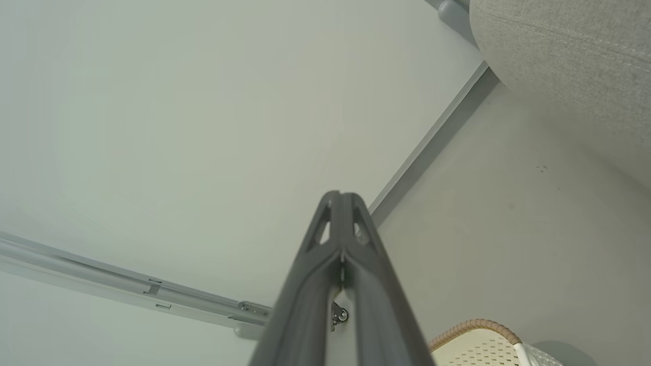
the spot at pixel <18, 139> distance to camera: 26.3 inches
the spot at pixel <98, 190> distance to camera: 30.0 inches
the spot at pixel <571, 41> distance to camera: 8.9 inches
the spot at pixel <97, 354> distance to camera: 27.2 inches
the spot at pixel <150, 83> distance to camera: 25.4 inches
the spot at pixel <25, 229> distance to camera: 31.0 inches
